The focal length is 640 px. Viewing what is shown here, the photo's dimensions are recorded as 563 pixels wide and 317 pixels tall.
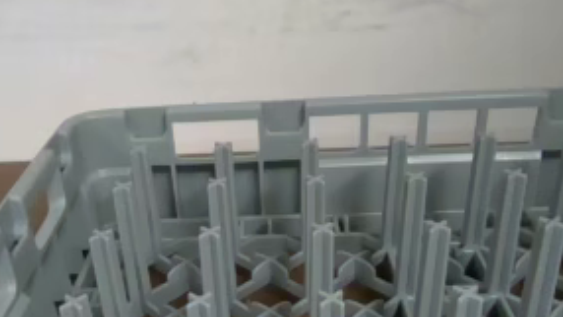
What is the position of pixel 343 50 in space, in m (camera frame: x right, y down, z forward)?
(0.054, -0.096, 0.599)

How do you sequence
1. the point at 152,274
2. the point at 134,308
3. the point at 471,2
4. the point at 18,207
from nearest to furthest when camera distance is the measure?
1. the point at 18,207
2. the point at 134,308
3. the point at 152,274
4. the point at 471,2

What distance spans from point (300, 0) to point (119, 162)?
0.230 meters

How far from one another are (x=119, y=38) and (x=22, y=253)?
308mm

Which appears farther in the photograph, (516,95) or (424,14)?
(424,14)

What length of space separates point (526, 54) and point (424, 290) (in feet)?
1.176

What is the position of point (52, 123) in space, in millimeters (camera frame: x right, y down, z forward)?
(-226, -35, 616)

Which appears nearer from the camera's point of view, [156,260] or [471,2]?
[156,260]

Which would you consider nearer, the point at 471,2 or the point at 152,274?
the point at 152,274

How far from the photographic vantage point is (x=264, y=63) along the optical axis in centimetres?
60.2

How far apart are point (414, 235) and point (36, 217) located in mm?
232

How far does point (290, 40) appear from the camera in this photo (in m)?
0.595

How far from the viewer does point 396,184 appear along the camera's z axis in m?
0.414

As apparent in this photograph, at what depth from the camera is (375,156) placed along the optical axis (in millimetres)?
464

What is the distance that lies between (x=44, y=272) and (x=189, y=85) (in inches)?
11.55

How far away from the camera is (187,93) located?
2.000 ft

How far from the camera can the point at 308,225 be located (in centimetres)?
40.0

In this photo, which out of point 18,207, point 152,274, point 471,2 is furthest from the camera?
point 471,2

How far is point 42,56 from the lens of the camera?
0.592 m

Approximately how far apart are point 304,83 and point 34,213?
0.985ft

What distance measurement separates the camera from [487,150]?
0.455 m

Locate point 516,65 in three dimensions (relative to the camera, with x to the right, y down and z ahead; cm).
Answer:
(20.9, -8.1, 60.9)

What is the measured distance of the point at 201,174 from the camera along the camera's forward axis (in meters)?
0.464
